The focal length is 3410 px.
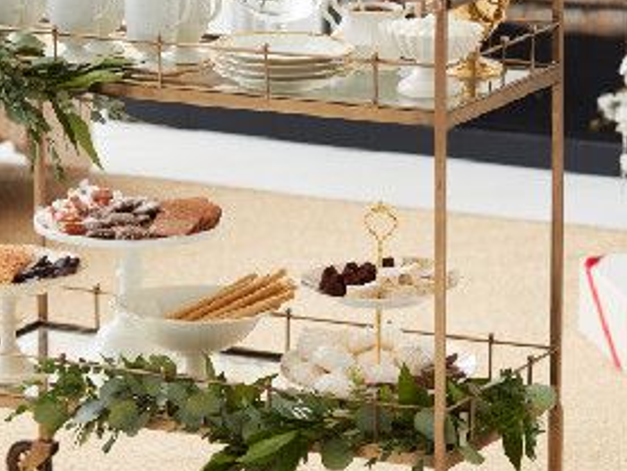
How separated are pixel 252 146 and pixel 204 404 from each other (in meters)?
3.31

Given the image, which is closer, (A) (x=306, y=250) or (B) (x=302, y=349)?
(B) (x=302, y=349)

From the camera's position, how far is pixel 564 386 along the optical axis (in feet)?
18.1

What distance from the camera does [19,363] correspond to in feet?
15.4

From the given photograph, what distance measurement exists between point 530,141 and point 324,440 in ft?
10.3

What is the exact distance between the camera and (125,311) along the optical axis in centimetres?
460

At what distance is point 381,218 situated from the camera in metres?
6.58

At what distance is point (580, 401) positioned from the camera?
5446 mm

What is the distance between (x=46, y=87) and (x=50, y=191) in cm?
258

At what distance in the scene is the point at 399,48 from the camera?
13.9 ft

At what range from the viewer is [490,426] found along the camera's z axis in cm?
431

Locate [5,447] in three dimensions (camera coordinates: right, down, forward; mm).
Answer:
(-467, 321, 5179)

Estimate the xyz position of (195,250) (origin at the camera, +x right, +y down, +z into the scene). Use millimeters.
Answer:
(-223, 28, 6468)

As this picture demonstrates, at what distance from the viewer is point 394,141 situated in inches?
296

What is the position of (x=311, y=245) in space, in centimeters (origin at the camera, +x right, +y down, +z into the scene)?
(0, 2, 652)

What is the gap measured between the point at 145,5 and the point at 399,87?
37 centimetres

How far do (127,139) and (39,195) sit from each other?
2.68 m

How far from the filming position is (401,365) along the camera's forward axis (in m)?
4.34

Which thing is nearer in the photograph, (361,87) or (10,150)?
(361,87)

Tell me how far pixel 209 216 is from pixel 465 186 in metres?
2.54

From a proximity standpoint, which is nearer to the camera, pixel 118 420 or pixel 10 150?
pixel 118 420
